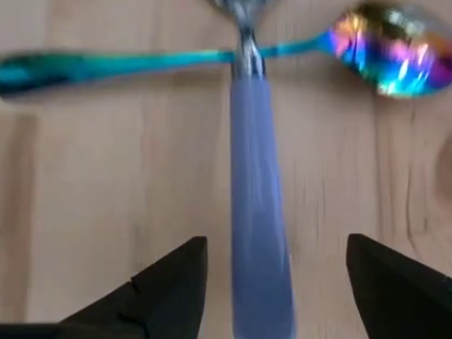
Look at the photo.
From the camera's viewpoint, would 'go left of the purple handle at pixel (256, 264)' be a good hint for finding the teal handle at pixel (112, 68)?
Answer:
Yes.
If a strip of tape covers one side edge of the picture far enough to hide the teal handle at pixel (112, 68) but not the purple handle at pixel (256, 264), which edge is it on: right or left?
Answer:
Left.
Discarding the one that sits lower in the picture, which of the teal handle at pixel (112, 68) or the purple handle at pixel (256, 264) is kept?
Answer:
The teal handle.
